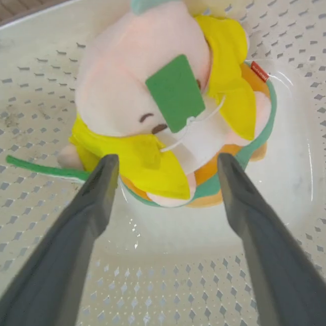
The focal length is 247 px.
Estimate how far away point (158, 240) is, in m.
0.266
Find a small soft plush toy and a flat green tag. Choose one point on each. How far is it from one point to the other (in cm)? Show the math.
Small soft plush toy: at (135, 97), depth ≈ 10.9 cm
Flat green tag: at (175, 94), depth ≈ 11.1 cm
Gap in the image plane ≈ 1.7 cm
Depth gap = 11.1 - 10.9 = 0.2 cm
Distance = √(gap in the image plane² + depth gap²) = √(1.7² + 0.2²) = 1.7 cm
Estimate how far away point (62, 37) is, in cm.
12.3
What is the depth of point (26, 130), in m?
0.187
